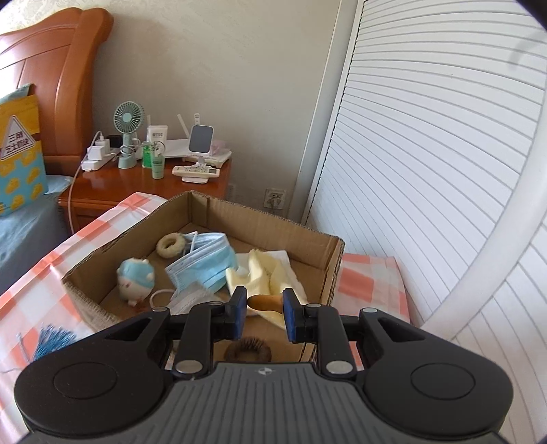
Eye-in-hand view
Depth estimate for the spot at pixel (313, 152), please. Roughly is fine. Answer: 36 inches
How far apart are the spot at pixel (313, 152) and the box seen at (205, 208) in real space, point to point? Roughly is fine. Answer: 26 inches
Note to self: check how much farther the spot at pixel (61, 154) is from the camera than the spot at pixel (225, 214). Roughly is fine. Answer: 9 inches
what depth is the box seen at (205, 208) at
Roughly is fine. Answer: 15 inches
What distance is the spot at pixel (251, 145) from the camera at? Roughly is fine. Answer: 36 inches
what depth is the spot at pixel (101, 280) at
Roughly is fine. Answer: 10 inches
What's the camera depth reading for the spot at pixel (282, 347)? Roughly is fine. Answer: 10 inches
